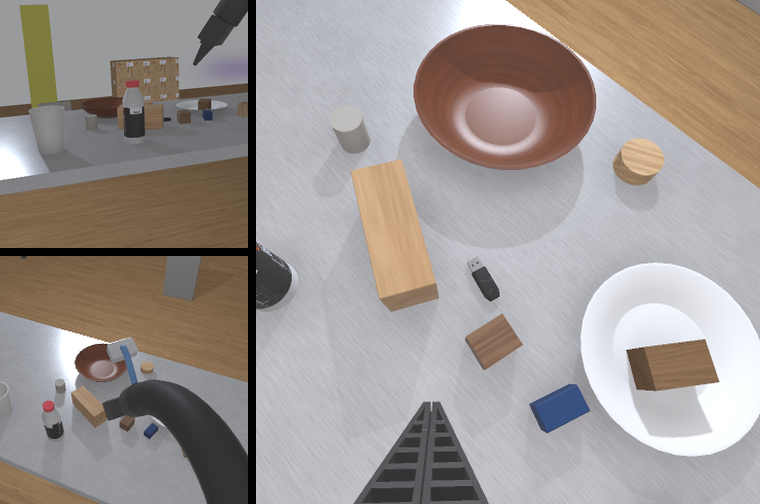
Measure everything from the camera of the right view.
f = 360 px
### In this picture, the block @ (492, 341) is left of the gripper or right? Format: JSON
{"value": "right"}

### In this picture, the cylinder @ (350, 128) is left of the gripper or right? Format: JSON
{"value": "left"}

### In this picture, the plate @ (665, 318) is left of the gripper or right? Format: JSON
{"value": "right"}

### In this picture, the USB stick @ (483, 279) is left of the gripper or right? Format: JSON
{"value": "right"}

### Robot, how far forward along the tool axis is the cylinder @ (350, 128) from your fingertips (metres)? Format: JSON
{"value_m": 0.245}

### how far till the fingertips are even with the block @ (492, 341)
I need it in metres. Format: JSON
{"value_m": 0.133}

